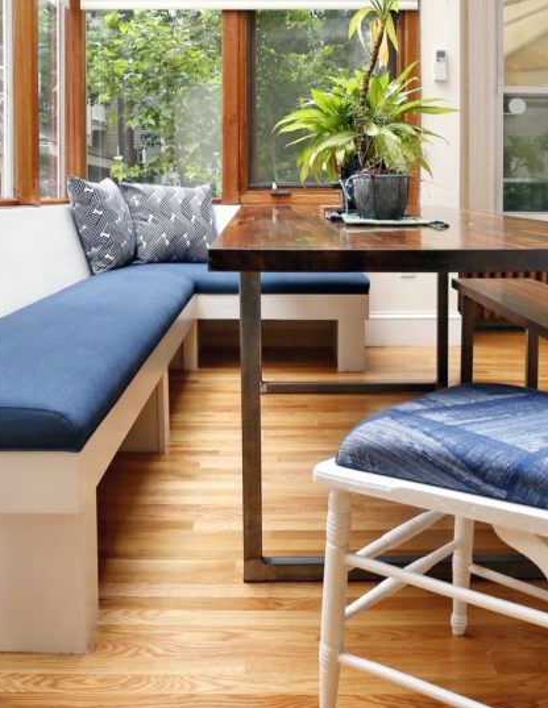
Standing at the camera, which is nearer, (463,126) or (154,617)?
(154,617)

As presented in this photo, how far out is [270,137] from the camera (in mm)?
4437

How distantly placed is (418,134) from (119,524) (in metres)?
1.33

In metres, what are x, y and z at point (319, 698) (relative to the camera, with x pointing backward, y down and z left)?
(-1.34, 0.54, -0.07)

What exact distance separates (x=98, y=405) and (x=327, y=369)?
2413 mm

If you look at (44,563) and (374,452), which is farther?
(44,563)

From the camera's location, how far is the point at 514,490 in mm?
1036

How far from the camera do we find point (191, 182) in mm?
4463

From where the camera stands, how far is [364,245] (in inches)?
57.8

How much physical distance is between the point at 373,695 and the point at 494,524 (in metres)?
0.51

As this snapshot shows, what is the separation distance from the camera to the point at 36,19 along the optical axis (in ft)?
11.2

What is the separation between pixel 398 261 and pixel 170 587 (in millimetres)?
882

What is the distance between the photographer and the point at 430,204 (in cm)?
422

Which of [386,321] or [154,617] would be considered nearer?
[154,617]

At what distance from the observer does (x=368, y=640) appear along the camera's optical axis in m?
1.58

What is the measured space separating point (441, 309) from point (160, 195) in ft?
6.49

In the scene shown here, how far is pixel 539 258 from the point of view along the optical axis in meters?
1.40

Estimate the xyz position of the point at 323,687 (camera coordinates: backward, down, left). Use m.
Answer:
(-1.27, 0.50, -0.08)

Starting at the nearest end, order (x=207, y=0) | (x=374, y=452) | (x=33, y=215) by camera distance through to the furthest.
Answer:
(x=374, y=452)
(x=33, y=215)
(x=207, y=0)

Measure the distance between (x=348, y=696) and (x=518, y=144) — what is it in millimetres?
3948

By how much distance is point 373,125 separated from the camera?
204cm

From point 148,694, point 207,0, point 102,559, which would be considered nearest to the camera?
point 148,694

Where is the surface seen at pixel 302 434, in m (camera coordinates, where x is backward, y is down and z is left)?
(-2.80, 0.27, -0.10)
